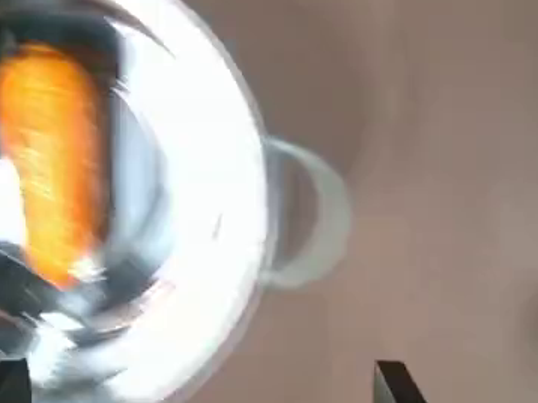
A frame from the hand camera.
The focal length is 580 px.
Give your best guess for how wide the corn is.
About 0.05 metres across.
need distance the pot seen at column 206, row 190 to the corn seen at column 50, row 161
They're about 0.09 metres apart.
Let me know the length of the corn.
Estimated 0.15 metres.
How far is the corn from me, looking through this camera?
The camera is 0.32 metres from the corn.
what depth is the pot at
Roughly 0.35 metres.
